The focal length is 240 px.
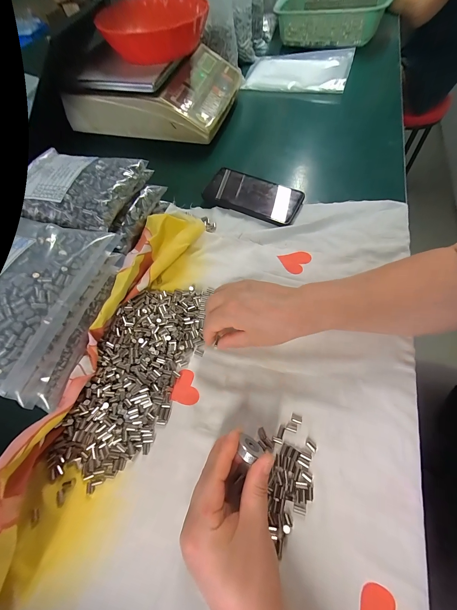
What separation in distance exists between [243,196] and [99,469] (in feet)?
1.379

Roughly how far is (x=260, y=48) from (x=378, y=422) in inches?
39.01

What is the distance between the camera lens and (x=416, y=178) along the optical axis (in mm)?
1373

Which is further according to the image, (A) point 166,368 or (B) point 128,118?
(B) point 128,118

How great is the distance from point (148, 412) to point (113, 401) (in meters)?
0.042

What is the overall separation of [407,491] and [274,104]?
30.34 inches

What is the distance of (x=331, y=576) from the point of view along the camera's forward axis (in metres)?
0.204

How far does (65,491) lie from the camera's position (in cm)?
24.4

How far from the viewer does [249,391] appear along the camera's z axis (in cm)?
27.6

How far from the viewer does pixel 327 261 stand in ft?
1.142

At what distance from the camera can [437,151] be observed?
1227 mm

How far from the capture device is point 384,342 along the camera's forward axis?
0.288m

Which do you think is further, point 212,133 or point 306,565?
point 212,133

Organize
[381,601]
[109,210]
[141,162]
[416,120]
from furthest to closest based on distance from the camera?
[416,120] > [141,162] > [109,210] > [381,601]

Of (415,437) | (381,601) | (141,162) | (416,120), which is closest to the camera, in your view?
(381,601)

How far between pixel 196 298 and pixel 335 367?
0.195 m

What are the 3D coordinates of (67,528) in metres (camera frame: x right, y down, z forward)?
(-0.153, 0.212, 0.230)

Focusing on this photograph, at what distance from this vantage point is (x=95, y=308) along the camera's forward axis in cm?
30.0

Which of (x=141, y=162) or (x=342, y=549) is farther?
(x=141, y=162)

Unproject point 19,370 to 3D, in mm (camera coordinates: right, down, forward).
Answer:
(-195, 61, 226)

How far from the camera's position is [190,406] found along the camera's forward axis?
0.898 ft

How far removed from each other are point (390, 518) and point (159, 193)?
475 mm

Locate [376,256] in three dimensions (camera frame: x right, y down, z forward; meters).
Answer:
(0.211, -0.069, 0.344)
